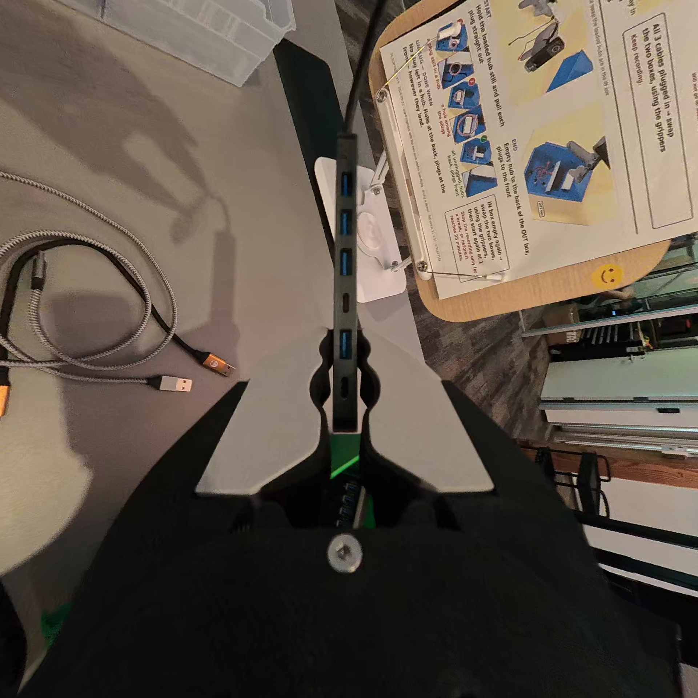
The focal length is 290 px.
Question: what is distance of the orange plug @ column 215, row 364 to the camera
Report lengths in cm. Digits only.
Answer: 29.2

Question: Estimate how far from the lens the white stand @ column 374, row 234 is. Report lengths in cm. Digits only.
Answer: 49.8

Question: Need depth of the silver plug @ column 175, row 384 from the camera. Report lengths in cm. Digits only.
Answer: 27.0

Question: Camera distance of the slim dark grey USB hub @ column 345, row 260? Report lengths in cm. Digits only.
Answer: 12.6

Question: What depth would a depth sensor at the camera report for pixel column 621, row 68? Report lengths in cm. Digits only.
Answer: 26.0

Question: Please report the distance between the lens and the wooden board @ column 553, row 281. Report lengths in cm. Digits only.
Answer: 31.5

